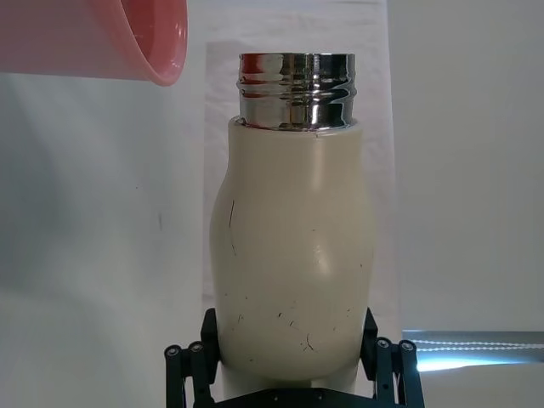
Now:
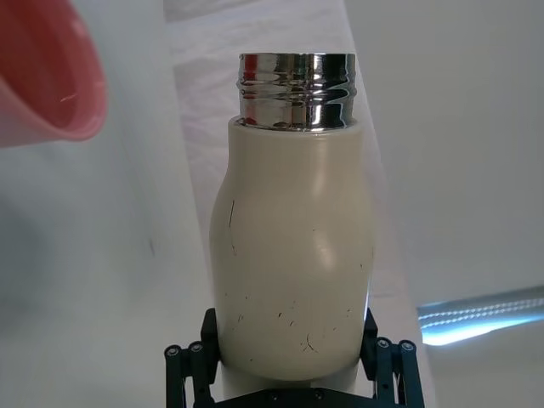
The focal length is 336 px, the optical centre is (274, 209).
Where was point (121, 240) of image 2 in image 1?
[138, 214]
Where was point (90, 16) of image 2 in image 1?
out of view
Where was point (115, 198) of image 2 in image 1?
[138, 168]
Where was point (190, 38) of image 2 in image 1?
[227, 18]
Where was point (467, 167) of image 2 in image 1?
[479, 199]
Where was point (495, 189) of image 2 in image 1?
[503, 225]
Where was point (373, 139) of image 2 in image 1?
[397, 155]
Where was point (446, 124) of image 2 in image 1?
[467, 153]
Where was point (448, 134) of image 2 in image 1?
[467, 163]
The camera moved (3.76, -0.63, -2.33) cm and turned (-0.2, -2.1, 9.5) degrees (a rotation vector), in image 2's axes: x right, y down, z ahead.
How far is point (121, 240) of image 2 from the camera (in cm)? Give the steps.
In image 1: (138, 214)
Lens distortion: small
With the camera's turn undone = (138, 214) rotated by (0.2, 2.1, -9.5) degrees = (155, 234)
Shift in x = 155 - 121 = 34 px
Pixels from centre = 155 - 274 = -119 px
Depth = (focal length × move right - pixels from centre × move ahead) / shift = (336 × 3.76 - (-119) × (-2.33)) / 34 = (1263.36 - 277.27) / 34 = 986.09 / 34 = 29.0 cm
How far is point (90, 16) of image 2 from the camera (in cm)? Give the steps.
In image 1: out of view, so can't triangulate
Estimated depth ≈ 31.5 cm
